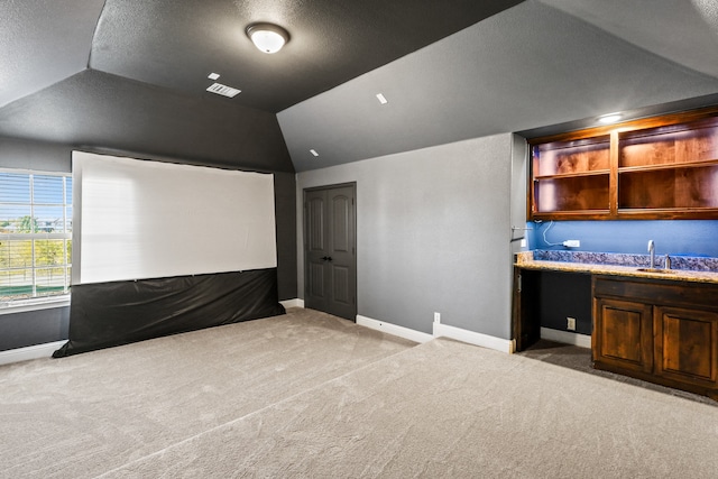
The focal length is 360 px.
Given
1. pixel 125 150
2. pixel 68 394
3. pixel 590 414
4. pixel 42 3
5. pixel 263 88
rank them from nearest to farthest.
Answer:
pixel 42 3 → pixel 590 414 → pixel 68 394 → pixel 263 88 → pixel 125 150

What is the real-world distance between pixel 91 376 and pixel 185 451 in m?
2.05

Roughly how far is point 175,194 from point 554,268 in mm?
4551

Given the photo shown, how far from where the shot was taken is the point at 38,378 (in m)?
3.33

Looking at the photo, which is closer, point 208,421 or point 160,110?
point 208,421

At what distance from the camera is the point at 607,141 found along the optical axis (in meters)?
3.54

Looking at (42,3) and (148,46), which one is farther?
(148,46)

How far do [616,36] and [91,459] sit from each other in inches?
165

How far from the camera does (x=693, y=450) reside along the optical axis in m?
2.05

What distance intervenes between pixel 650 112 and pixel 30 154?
605cm

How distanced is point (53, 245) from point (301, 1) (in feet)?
13.4

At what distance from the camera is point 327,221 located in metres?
5.66

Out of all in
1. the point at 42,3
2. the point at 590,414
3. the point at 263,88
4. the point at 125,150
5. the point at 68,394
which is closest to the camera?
the point at 42,3

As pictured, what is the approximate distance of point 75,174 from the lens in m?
4.04

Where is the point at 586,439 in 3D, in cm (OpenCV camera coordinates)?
(136, 119, 215)

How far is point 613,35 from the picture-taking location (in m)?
2.35

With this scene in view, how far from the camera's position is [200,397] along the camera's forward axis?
2910 mm

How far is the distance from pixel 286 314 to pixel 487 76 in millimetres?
4313

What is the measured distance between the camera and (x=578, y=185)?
12.7 ft

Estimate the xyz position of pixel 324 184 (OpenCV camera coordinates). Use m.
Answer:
(-0.54, -0.86, 5.64)

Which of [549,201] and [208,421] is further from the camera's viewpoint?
[549,201]

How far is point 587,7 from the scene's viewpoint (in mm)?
2166

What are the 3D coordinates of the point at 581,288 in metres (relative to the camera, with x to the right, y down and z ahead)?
(2.39, 0.53, 3.86)
